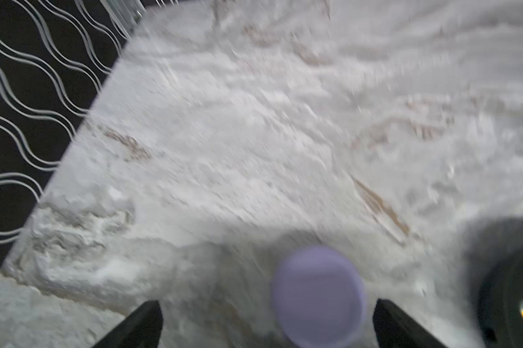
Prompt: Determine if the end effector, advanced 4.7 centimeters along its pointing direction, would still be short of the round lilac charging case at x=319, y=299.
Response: No

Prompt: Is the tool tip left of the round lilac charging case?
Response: Yes

